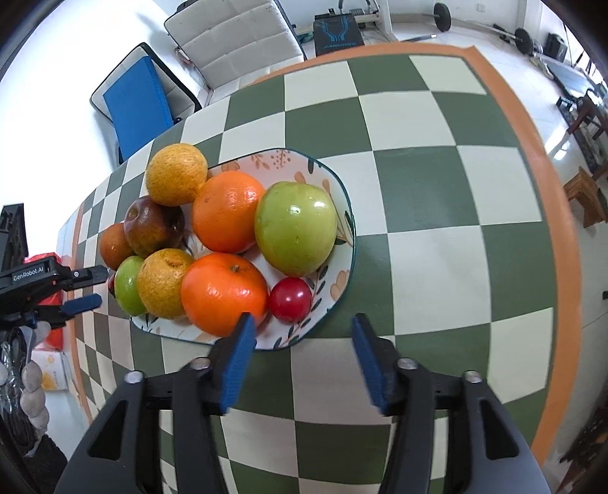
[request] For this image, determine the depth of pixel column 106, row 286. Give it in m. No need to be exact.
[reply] 0.29m
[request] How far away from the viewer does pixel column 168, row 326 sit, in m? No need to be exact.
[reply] 0.20m
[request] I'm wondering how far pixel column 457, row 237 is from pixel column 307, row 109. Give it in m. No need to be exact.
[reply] 0.19m
